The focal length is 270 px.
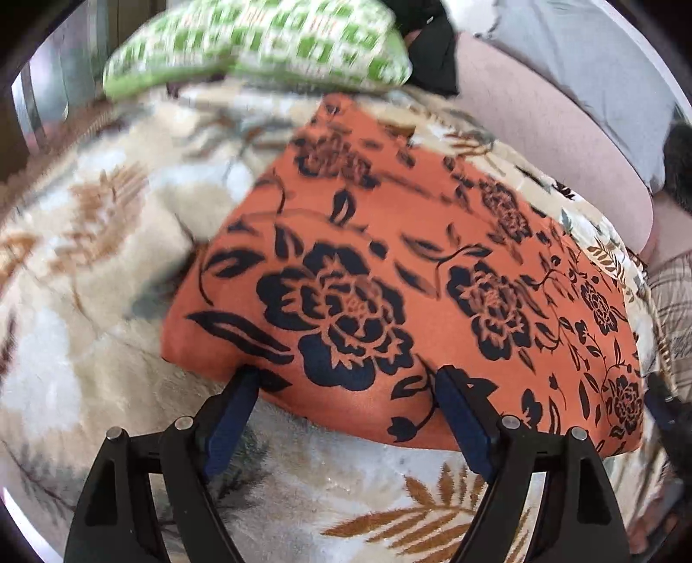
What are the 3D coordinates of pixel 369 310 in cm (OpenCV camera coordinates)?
(1.2, 0.6, 12.8)

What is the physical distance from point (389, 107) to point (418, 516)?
46.3cm

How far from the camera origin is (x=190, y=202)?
0.554 ft

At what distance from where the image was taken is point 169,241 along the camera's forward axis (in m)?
0.15

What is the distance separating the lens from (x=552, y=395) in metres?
0.13

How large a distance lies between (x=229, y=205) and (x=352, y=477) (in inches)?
7.67

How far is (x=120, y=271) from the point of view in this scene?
131 mm

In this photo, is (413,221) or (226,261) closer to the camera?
(226,261)

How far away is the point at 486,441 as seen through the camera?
0.210 ft

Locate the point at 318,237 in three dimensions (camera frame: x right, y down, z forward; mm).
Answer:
(-14, -32, 136)

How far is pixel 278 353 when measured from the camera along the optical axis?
0.357 ft

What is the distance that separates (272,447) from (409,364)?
3.16 inches

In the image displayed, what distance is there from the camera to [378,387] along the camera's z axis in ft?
0.37

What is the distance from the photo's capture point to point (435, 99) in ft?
1.08

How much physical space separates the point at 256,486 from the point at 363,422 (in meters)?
0.07

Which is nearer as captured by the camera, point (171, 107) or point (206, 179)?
point (206, 179)

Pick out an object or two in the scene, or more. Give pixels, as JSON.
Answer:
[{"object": "cream leaf-patterned blanket", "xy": [108, 225]}, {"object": "dark garment", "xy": [433, 56]}]
